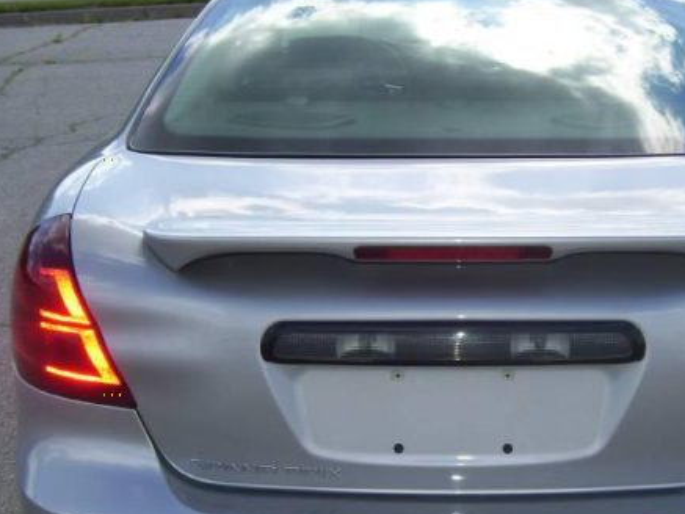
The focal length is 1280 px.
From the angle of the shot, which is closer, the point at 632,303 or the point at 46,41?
the point at 632,303

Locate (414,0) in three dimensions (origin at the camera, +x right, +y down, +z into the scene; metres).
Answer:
(0.19, -0.67, 3.37)

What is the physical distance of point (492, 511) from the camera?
224 cm

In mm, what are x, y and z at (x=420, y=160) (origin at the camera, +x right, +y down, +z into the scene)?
(160, -196, 2604)

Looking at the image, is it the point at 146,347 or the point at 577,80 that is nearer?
the point at 146,347

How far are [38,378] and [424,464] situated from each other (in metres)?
0.77

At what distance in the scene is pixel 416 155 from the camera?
2633 millimetres

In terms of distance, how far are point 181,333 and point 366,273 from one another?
13.7 inches

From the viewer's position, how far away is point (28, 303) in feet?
8.21

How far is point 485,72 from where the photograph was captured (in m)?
3.00

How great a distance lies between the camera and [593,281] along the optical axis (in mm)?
2223

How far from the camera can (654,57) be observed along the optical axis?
3090 mm

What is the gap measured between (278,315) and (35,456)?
0.60 m

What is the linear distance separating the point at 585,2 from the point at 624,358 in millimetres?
1427

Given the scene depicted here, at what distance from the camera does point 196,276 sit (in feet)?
7.58

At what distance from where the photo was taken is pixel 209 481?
91.9 inches

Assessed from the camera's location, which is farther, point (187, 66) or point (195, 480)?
point (187, 66)

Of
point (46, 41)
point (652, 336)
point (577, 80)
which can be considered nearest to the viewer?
point (652, 336)

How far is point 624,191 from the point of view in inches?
94.7

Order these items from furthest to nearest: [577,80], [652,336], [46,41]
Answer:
[46,41] > [577,80] > [652,336]

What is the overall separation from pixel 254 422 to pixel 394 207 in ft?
1.53

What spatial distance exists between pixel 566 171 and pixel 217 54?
3.63 feet

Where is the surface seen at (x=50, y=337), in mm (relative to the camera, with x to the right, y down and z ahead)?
(-549, 153, 2438)
